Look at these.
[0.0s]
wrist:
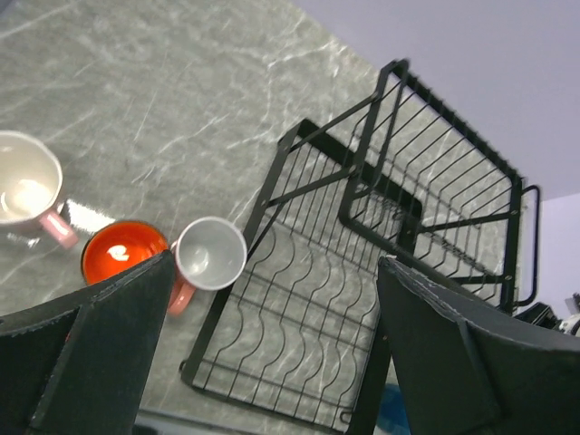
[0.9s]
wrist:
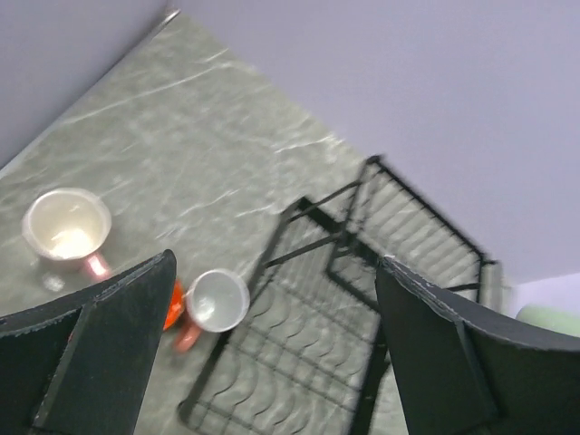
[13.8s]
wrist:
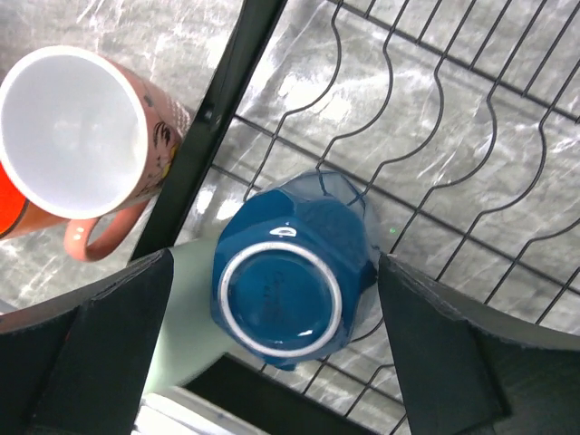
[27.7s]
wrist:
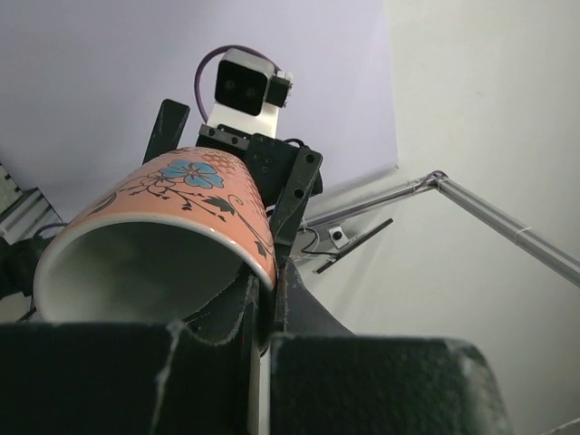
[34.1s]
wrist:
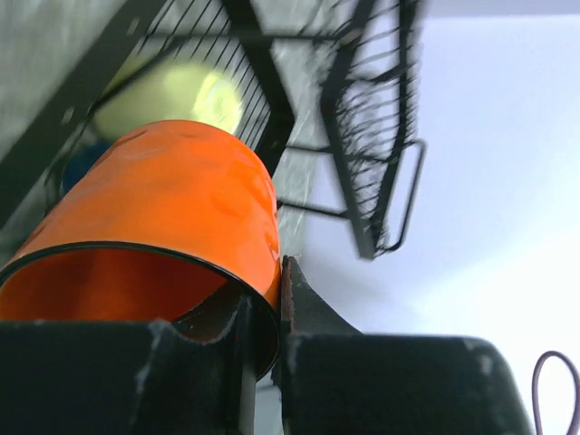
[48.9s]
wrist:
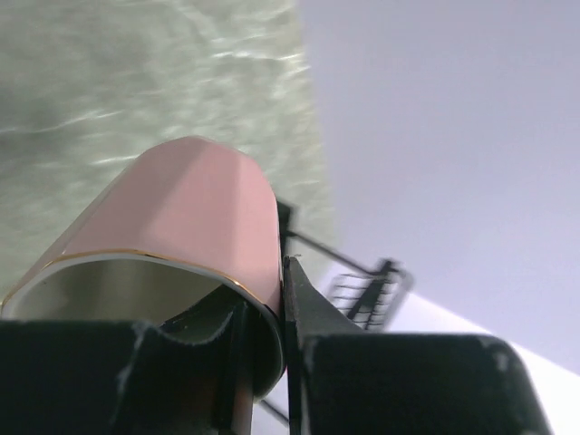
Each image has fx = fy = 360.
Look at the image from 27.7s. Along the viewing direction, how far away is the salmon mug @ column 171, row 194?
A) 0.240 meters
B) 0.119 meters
B) 0.119 meters

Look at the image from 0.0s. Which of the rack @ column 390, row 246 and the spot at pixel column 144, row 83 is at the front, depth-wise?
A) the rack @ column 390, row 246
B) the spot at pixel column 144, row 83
A) the rack @ column 390, row 246

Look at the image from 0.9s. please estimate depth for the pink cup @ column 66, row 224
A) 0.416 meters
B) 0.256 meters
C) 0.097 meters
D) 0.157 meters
A) 0.416 meters

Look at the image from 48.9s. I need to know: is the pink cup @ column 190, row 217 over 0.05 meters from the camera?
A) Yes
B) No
A) Yes

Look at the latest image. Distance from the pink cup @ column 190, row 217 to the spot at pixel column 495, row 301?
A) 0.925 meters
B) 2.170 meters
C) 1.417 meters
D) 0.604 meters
A) 0.925 meters

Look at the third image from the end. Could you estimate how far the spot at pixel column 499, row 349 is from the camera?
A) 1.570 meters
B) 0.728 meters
A) 1.570 meters

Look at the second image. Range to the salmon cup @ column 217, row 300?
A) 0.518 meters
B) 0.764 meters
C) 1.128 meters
A) 0.518 meters

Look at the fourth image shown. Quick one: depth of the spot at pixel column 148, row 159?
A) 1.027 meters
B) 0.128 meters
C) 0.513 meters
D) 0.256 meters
D) 0.256 meters

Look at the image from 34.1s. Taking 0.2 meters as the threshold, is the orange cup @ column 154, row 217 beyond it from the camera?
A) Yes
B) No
B) No

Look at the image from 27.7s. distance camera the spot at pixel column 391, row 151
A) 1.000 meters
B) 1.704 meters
A) 1.000 meters

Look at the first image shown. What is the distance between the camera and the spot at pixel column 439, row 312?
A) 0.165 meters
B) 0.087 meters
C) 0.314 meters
B) 0.087 meters

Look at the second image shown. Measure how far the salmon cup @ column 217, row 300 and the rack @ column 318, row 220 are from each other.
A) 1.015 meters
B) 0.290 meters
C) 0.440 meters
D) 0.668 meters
B) 0.290 meters

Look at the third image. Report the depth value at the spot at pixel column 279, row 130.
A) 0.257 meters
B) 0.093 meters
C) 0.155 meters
A) 0.257 meters

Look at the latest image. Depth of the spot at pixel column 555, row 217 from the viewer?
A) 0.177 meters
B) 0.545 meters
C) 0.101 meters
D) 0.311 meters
B) 0.545 meters

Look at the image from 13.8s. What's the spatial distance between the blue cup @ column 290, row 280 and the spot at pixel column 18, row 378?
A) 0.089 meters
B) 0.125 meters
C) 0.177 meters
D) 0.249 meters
A) 0.089 meters

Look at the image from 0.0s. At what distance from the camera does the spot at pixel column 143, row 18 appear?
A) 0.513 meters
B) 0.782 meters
A) 0.513 meters

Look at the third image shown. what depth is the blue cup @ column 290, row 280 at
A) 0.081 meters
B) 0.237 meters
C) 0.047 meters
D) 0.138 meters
D) 0.138 meters

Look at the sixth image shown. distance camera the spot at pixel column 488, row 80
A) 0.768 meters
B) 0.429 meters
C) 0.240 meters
B) 0.429 meters

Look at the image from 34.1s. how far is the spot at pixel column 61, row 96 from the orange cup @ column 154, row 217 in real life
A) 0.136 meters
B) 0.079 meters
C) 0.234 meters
C) 0.234 meters

